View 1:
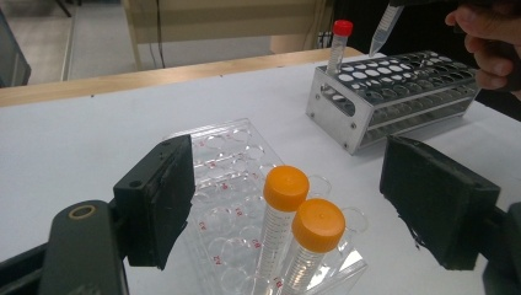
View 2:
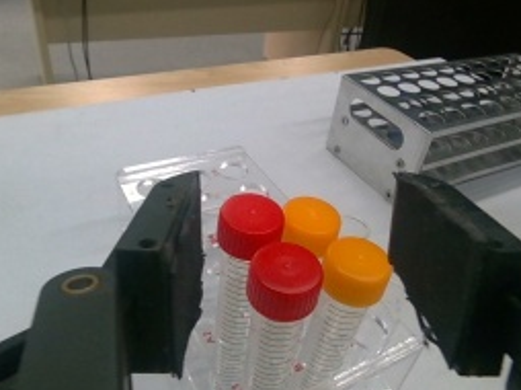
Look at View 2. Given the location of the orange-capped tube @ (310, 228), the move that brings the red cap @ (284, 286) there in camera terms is 11 mm right, 13 mm up and 29 mm forward.
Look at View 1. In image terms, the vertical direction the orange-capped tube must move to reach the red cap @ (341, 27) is up.
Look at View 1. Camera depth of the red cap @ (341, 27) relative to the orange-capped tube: farther.
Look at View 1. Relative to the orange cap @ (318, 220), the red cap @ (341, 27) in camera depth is farther.
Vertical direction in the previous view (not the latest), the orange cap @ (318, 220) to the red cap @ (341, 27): up.
